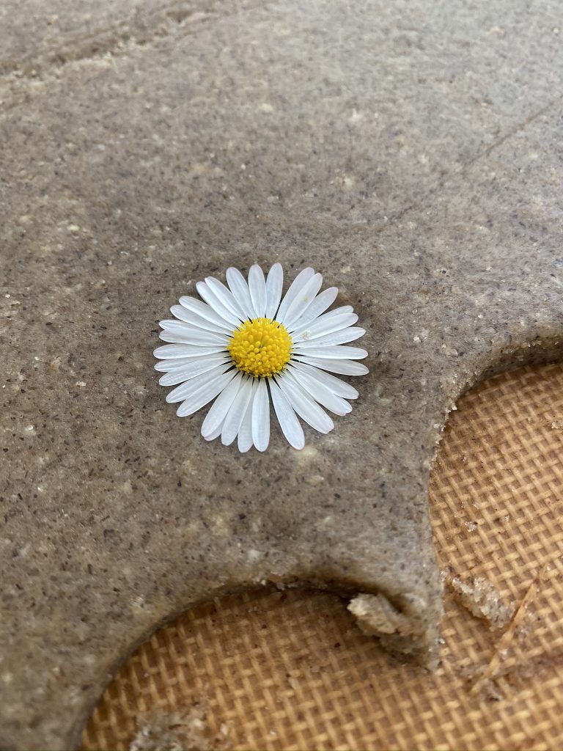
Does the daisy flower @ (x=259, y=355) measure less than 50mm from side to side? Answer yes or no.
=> Yes.
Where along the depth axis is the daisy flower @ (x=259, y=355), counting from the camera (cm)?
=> 10.7
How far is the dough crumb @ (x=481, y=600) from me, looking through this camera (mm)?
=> 107
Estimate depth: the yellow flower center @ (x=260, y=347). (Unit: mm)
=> 107
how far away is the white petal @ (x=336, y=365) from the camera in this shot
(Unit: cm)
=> 10.9
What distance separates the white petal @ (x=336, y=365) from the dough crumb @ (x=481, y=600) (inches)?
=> 1.1
